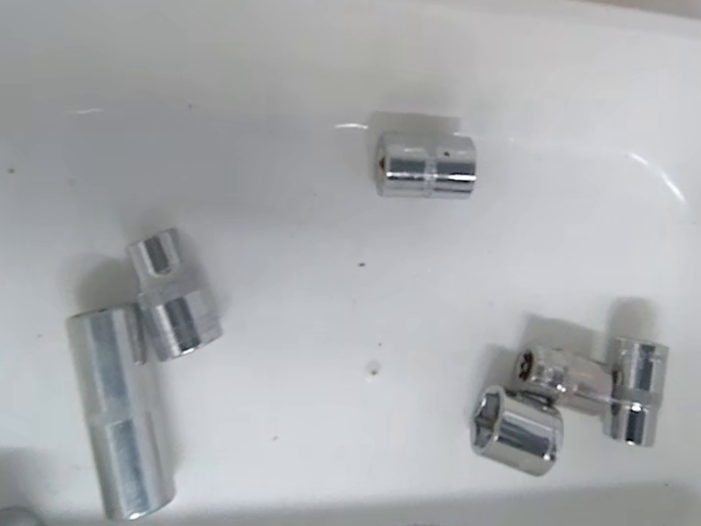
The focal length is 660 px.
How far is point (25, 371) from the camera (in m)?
0.166
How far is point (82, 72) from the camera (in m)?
0.158
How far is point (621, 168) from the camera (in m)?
0.205
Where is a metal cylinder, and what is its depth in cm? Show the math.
Location: (116, 377)
Endpoints: (103, 310), (144, 514)
Apparent size = √((144 − 103)² + (514 − 310)²) = 208 px
Real size ≈ 4.9 cm
Depth = focal length × real size / apparent size = 660 × 4.9 / 208 = 15.5 cm
